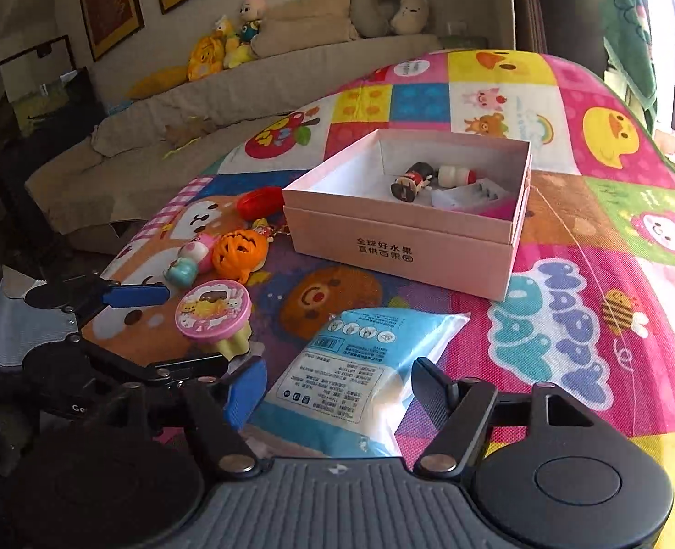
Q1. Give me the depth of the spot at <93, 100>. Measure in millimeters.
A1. Looks like 1893 mm.

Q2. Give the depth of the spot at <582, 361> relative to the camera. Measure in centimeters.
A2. 18 cm from the camera.

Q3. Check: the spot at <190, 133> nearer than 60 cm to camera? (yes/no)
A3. No.

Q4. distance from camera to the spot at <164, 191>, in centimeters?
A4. Roughly 100 cm.

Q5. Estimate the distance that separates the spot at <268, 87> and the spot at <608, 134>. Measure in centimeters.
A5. That's roughly 128 cm.

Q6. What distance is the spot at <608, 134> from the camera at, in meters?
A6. The camera is 0.40 m from the spot at <608, 134>.

